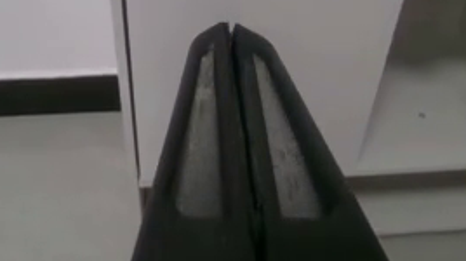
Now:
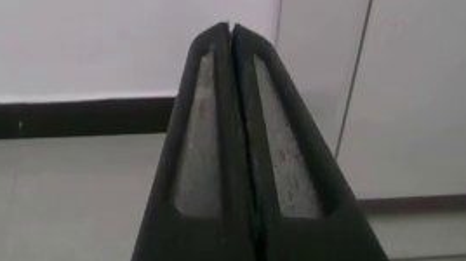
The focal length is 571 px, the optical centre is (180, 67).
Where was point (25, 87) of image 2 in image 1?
out of view
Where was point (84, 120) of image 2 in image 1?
out of view
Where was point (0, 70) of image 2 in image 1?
out of view
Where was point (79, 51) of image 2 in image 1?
out of view
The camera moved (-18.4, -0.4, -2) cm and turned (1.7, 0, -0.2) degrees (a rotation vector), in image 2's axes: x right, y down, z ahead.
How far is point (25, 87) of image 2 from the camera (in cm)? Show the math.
Same point in image 1: out of view, so can't triangulate
Depth by eye ≈ 72.1 cm
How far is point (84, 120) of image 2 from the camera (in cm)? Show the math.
Same point in image 1: out of view, so can't triangulate
Depth by eye ≈ 74.2 cm
